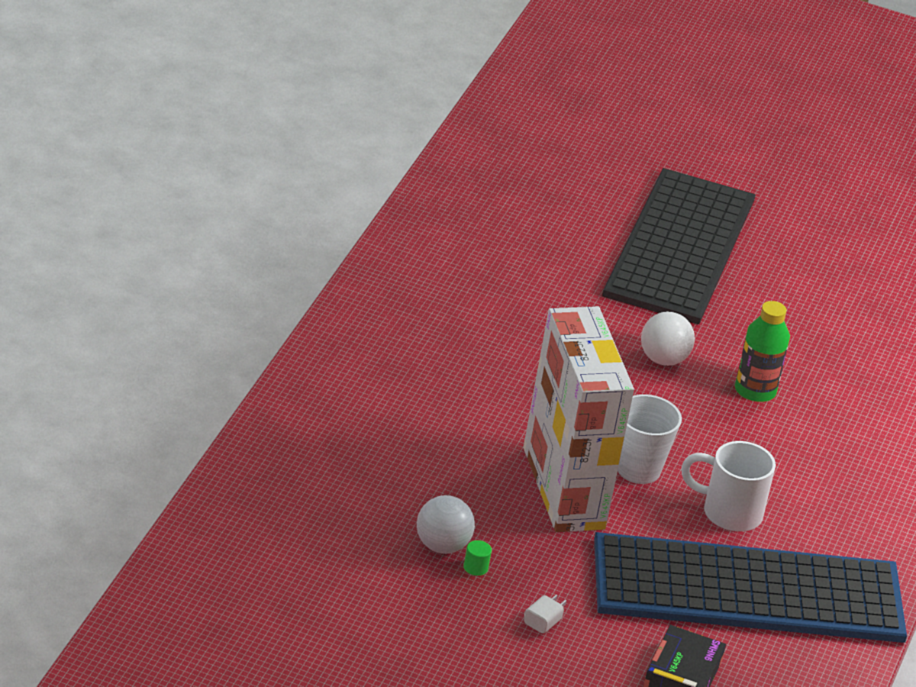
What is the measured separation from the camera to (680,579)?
4.13 m

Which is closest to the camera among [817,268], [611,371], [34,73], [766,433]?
[611,371]

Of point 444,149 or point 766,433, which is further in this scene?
point 444,149

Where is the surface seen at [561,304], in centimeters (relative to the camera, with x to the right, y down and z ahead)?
(13.1, -4.9, 454.3)

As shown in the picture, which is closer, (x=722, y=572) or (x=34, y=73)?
(x=722, y=572)

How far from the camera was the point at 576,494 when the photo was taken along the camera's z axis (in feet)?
13.64

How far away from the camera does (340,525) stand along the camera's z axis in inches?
163.41

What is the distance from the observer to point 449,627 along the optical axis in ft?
13.24

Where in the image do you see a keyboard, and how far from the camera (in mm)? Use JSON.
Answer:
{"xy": [748, 587], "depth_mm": 4132}

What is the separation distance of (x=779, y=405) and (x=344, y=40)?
1953 mm

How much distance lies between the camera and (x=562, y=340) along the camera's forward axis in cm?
413.2

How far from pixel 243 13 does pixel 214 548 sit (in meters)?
2.28

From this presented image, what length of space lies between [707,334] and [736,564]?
18.07 inches

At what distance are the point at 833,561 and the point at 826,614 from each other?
96 millimetres

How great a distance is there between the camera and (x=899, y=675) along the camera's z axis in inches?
200.18

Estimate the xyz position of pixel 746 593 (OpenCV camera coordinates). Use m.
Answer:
(0.333, 0.288, 4.123)

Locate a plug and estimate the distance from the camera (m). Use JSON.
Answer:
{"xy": [544, 614], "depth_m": 4.041}

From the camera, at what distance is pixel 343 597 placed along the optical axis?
4.05m

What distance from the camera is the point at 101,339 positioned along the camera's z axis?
5.45 metres
